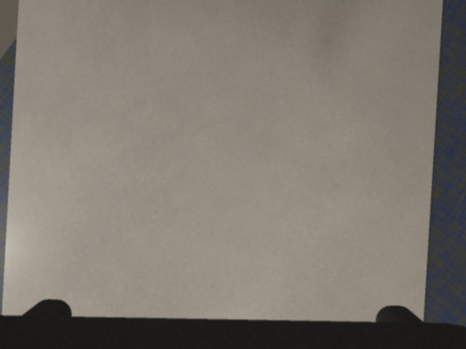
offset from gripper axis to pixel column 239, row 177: 1.0 centimetres to the right; 4.2 centimetres up
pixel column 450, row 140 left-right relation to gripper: Right
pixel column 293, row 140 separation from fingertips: 17.3 centimetres
